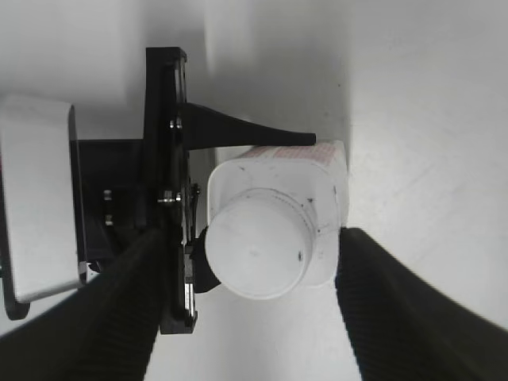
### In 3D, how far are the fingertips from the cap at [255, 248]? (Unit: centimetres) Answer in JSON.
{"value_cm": 1.4}

